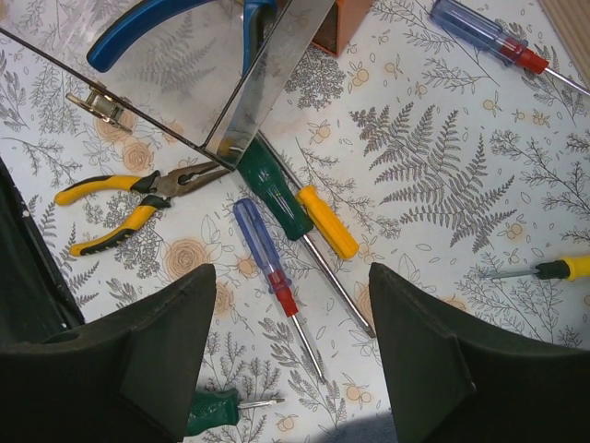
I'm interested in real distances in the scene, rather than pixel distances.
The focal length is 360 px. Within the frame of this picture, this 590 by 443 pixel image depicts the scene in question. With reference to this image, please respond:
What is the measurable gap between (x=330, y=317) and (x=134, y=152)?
228 millimetres

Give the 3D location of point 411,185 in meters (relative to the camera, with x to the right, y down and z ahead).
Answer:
(0.098, -0.033, 0.304)

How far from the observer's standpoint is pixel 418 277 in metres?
0.298

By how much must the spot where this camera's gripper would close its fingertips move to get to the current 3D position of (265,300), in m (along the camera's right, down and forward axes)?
(-0.024, 0.044, 0.160)

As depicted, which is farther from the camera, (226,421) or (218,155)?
(226,421)

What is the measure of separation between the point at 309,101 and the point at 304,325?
0.630 ft

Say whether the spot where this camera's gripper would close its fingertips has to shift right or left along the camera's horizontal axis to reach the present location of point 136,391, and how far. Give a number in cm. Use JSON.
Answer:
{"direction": "left", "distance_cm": 3.3}

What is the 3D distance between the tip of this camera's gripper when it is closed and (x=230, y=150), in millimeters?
103

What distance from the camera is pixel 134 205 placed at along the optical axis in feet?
1.067

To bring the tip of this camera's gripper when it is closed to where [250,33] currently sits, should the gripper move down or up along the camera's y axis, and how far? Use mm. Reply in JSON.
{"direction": "up", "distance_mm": 137}

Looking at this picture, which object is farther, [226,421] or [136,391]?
[226,421]

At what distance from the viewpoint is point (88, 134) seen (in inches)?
13.15

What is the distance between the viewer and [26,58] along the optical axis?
13.59 inches

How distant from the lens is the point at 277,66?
0.213 meters

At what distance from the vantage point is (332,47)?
1.005 feet

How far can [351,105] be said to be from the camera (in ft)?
1.026

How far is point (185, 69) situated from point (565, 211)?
34.7 cm

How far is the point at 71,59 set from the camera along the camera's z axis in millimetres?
341

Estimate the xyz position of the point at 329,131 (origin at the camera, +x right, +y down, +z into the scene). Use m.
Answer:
(0.030, -0.081, 0.313)

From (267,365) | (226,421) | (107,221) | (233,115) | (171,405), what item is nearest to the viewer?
(171,405)

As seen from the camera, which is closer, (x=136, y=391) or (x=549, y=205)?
(x=136, y=391)

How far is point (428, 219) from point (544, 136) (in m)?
0.117

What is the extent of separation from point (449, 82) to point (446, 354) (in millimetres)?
293

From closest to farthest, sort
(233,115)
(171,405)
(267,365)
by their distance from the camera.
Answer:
(171,405) → (233,115) → (267,365)

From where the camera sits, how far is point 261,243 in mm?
294

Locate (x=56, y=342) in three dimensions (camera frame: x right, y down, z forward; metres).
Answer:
(-0.047, 0.023, 0.071)
